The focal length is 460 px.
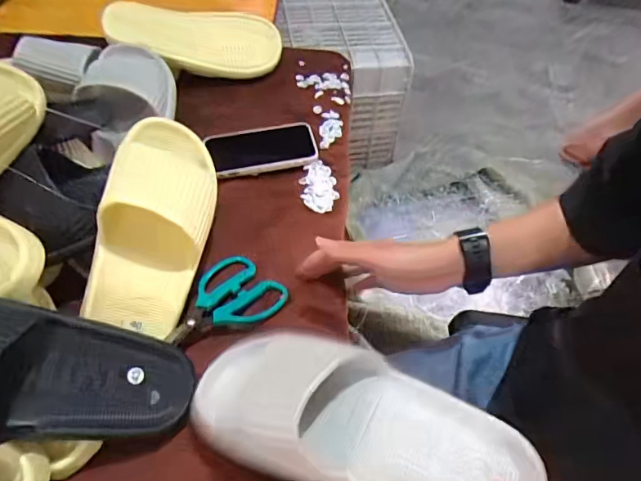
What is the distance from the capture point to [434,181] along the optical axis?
109.2cm

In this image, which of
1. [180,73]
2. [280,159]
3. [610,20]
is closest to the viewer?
[280,159]

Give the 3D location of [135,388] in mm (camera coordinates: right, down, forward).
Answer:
(-162, 130, 401)

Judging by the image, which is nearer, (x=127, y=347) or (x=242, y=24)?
(x=127, y=347)

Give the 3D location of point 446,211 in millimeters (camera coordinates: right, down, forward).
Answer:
(284, -65, 1034)

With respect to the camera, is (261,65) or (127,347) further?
(261,65)

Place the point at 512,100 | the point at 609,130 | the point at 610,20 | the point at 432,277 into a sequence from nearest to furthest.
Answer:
the point at 432,277, the point at 609,130, the point at 512,100, the point at 610,20

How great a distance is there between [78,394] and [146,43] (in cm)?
50.2

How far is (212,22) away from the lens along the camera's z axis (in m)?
0.70

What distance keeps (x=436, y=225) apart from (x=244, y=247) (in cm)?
58.3

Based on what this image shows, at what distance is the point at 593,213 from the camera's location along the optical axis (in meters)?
0.38

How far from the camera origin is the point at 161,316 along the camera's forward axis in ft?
1.51

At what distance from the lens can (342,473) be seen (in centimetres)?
32.4

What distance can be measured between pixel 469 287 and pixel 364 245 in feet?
0.36

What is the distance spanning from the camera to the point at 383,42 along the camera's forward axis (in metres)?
0.99

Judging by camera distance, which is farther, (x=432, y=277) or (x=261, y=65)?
(x=261, y=65)

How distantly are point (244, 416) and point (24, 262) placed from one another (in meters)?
0.24

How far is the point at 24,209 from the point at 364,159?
76.8 cm

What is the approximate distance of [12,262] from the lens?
0.40 m

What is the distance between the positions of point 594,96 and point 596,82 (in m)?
0.07

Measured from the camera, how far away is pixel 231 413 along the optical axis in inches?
14.27

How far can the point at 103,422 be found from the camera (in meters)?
0.38

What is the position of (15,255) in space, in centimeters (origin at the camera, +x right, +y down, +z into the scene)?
(-26.7, 1.3, 40.3)
